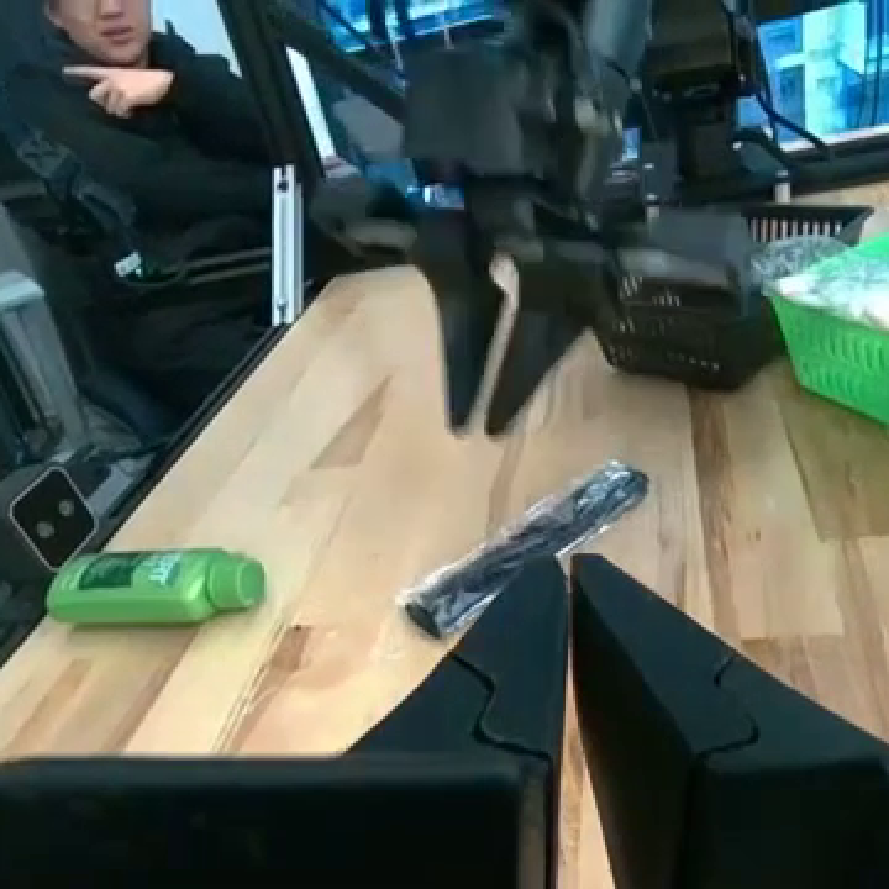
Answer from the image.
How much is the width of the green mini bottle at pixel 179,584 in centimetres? 3.2 cm.
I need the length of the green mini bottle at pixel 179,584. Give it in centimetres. 9.9 cm.
